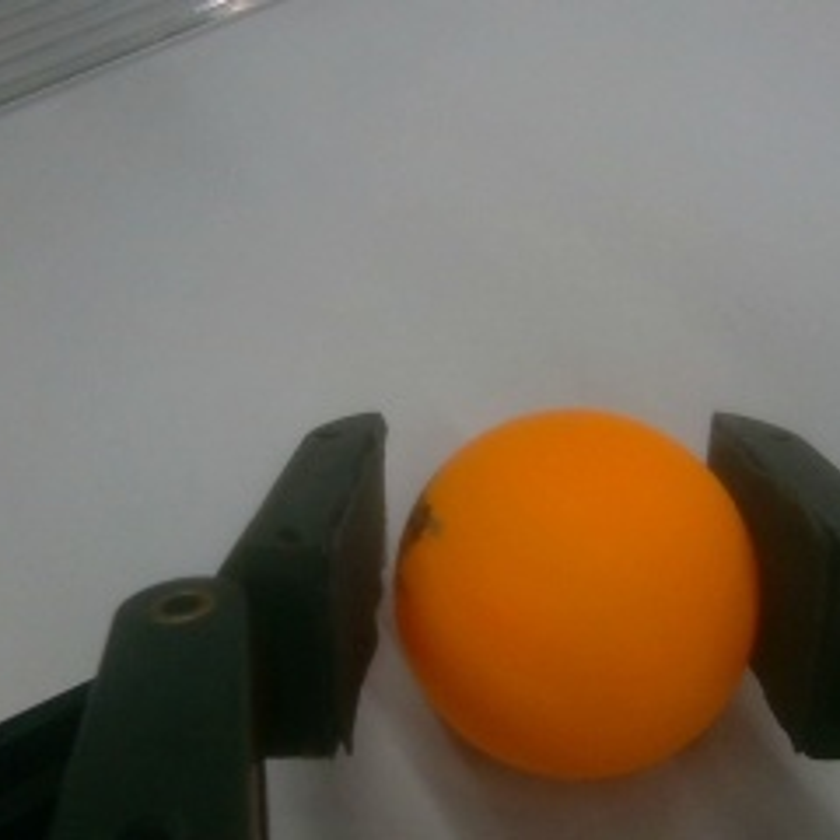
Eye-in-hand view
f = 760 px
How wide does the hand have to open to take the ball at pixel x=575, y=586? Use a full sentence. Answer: The estimated width of the ball at pixel x=575, y=586 is 35 mm.
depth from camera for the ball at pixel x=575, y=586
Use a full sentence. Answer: The ball at pixel x=575, y=586 sits 65 mm from the camera.
